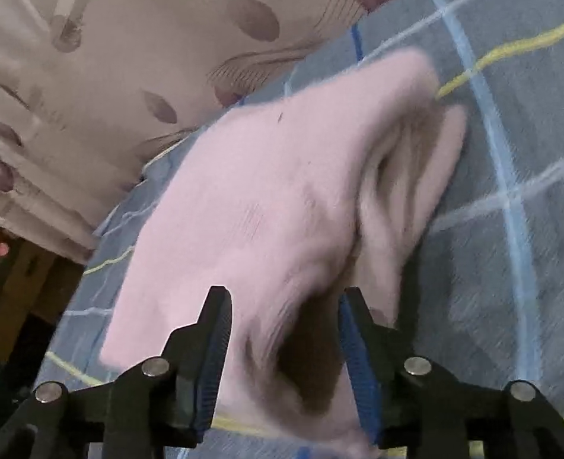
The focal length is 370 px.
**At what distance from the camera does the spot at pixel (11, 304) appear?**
1066 millimeters

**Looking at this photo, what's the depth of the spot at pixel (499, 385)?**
134 millimeters

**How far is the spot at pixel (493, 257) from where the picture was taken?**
169 millimeters

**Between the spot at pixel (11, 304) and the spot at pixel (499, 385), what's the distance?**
1461 millimeters

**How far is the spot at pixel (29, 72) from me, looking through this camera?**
542 millimeters

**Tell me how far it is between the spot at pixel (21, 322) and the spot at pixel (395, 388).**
1457 millimeters

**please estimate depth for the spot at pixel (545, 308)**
135 millimeters

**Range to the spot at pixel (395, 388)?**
78 millimeters

